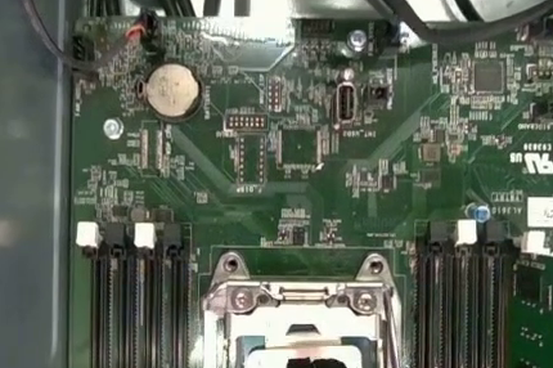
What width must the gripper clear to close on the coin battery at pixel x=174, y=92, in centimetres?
Roughly 2.0 cm
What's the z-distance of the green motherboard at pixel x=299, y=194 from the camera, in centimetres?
Roughly 19.9 cm
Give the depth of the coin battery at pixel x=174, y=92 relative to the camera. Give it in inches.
Roughly 7.6 in
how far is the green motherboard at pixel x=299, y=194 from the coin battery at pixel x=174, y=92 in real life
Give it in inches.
Roughly 2.4 in
